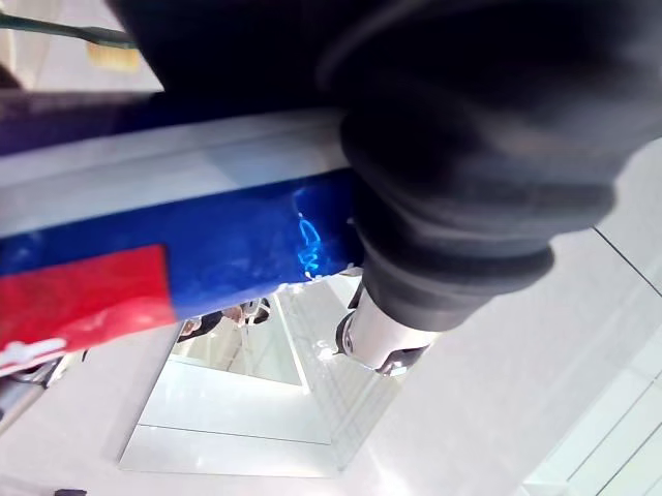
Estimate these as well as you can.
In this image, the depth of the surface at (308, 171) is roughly 69 mm.
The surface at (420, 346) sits 165 mm from the camera.
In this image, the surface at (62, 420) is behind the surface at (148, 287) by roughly 499 mm.
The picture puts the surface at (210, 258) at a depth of 68 mm.
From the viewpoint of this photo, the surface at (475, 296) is 78 mm away.
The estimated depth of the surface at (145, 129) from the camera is 69 mm.
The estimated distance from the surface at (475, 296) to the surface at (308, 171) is 50 mm.
